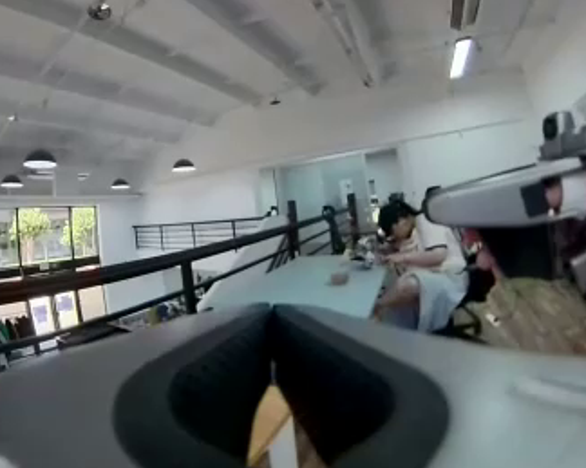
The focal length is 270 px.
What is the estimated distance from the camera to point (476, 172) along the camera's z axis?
4.637 meters

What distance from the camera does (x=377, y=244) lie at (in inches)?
78.17

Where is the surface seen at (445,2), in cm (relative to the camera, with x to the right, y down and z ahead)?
(208.7, -281.4, 248.0)

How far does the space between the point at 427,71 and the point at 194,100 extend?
5.022 m

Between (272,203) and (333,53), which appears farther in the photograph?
(272,203)

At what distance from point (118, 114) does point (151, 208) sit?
287.7 cm

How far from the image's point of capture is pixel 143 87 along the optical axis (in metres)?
4.296

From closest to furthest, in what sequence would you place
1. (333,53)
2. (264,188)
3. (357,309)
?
1. (357,309)
2. (333,53)
3. (264,188)

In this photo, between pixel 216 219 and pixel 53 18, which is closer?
pixel 53 18

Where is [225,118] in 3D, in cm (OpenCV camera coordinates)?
(-167.8, -284.9, 618.4)

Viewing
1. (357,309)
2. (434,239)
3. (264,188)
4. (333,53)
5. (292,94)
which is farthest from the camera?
(264,188)

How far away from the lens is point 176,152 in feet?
22.527

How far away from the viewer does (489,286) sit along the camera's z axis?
1699mm

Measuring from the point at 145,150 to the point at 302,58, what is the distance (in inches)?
214.03

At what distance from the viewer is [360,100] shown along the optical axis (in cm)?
511.0

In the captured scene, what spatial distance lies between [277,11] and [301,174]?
4.421 meters

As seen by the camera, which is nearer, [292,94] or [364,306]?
[364,306]

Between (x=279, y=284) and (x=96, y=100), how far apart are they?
17.212ft

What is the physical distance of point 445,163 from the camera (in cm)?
483.2

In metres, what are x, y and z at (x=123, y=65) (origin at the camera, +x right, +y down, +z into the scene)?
(-2.790, -2.667, 3.384)

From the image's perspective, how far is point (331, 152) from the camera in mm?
5555

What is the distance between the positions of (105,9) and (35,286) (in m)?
2.050

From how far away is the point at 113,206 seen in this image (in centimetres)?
653.7
